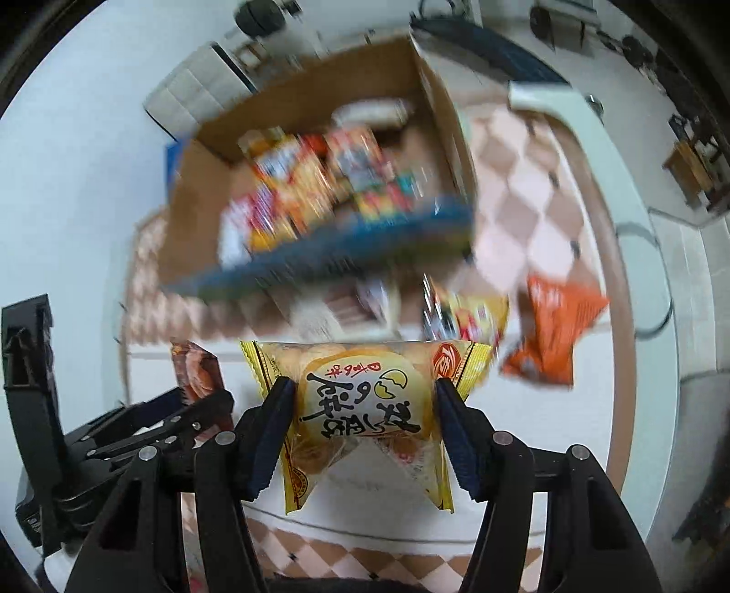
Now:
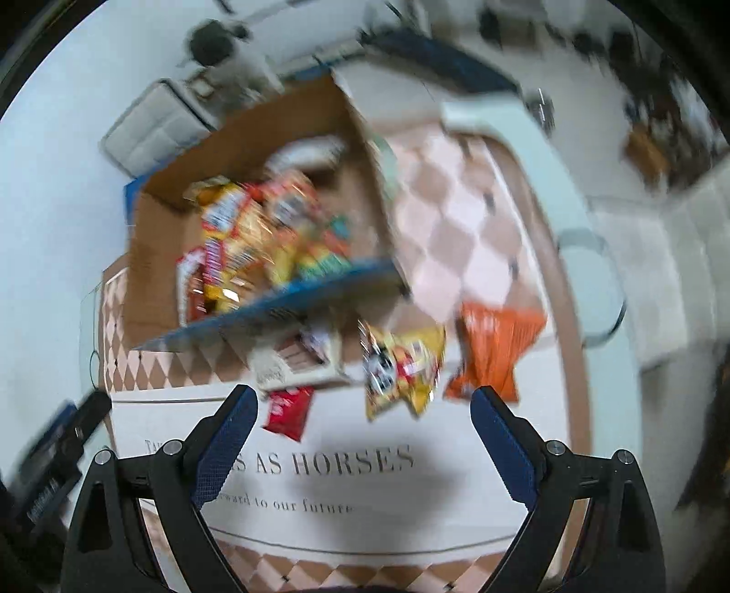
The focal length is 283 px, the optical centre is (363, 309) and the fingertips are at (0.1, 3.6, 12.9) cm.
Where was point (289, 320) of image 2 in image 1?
[344, 271]
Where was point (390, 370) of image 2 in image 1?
[452, 334]
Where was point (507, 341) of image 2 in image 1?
[572, 319]
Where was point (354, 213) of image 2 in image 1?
[421, 171]
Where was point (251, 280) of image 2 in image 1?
[305, 230]
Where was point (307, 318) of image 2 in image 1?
[364, 271]
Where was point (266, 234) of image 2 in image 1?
[324, 186]
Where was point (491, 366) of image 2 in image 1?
[555, 343]
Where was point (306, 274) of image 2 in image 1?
[368, 222]
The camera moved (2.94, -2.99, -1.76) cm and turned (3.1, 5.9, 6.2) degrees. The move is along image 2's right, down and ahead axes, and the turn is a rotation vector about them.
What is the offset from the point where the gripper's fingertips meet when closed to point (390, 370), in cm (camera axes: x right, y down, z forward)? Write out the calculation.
In image 1: (452, 334)
Lens distortion: too large to triangulate
Depth by eye ≈ 26.0 cm
Right of the camera ≈ 2.5 cm
Down from the camera ≈ 5.8 cm
Offset = (right, down, depth) - fingertips = (2.5, 5.8, 26.0) - (0.1, 3.6, 12.9) = (2.4, 2.2, 13.1) cm
Is that point where the fingertips would close? no
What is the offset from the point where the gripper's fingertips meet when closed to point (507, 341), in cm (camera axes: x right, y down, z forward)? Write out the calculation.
In image 1: (572, 319)
Lens distortion: too large to triangulate
Depth by eye ≈ 24.1 cm
Right of the camera ≈ 13.6 cm
Down from the camera ≈ 3.1 cm
Offset = (right, down, depth) - fingertips = (13.6, 3.1, 24.1) - (0.1, 3.6, 12.9) = (13.5, -0.5, 11.2) cm
Is that point where the fingertips would close? no
